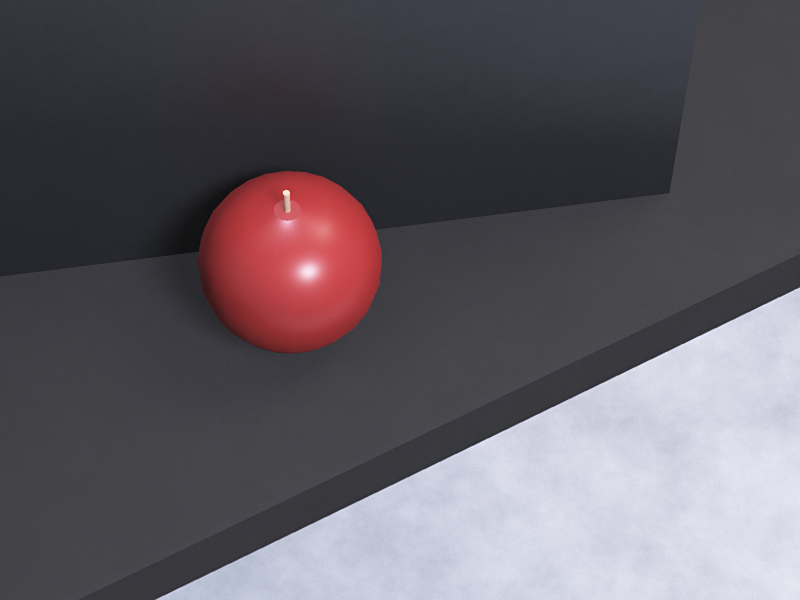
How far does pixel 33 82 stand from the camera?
2.624 feet

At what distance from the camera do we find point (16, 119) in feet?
2.671

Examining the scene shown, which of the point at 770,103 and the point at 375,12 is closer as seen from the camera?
the point at 375,12

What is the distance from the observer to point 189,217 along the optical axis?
34.49 inches

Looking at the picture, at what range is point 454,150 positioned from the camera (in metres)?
0.869

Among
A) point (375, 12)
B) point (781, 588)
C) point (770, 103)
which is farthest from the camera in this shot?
point (781, 588)

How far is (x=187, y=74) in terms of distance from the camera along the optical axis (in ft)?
2.656

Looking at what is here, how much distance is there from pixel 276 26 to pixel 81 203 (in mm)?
116

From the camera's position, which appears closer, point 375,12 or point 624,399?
point 375,12

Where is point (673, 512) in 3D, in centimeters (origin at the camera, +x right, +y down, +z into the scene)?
(20.0, 15.5, 164.3)

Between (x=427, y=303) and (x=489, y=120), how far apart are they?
77 millimetres

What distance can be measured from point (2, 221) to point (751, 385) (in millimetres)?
952

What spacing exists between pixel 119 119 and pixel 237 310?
3.23 inches

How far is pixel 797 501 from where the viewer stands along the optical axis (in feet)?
5.411

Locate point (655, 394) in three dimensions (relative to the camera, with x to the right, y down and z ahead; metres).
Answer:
(0.193, 0.072, 1.703)

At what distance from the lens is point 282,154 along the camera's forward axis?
2.803 feet

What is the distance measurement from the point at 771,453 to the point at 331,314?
2.964 feet

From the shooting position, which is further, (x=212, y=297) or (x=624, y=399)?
(x=624, y=399)

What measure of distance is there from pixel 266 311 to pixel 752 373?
0.948 meters

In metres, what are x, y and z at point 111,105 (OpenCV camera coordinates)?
(-0.105, -0.071, 0.816)

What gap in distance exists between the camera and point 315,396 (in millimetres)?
855

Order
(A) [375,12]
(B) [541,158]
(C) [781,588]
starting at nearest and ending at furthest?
(A) [375,12] < (B) [541,158] < (C) [781,588]

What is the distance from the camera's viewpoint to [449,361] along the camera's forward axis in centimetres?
86.4
